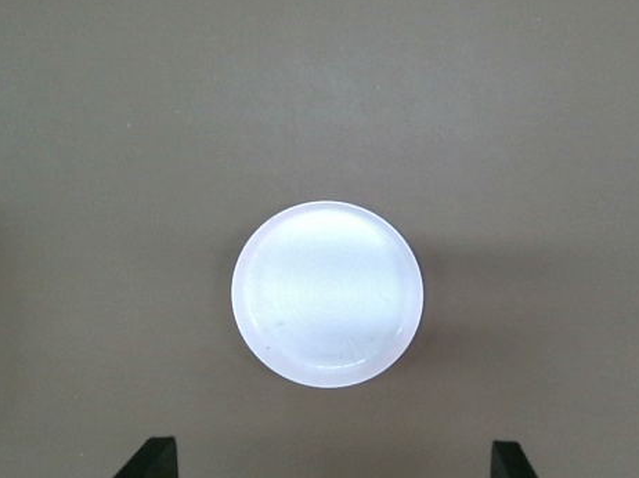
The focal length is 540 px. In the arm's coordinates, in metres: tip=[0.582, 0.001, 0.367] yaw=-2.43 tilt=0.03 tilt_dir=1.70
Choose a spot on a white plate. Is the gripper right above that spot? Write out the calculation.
White plate: pixel (325, 278)
Spot straight below the gripper: (364, 269)
Offset right in the picture ≈ -0.038 m
Offset up in the picture ≈ -0.009 m
Picture right, in the arm's axes = (cos(yaw), sin(yaw)) = (cos(-2.43), sin(-2.43)) = (-0.757, -0.653)
Picture up, in the arm's axes = (-sin(yaw), cos(yaw)) = (0.653, -0.757)
Move = offset right × picture right + offset up × picture up = -0.038 × (-0.757, -0.653) + (-0.009) × (0.653, -0.757) = (0.023, 0.032) m
Target = tip + move = (0.582, 0.001) + (0.023, 0.032) = (0.605, 0.033) m
Distance to move = √(0.023² + 0.032²) = 0.039 m
Lined up (within 0.02 m)? 0.039 ≥ 0.02, so no
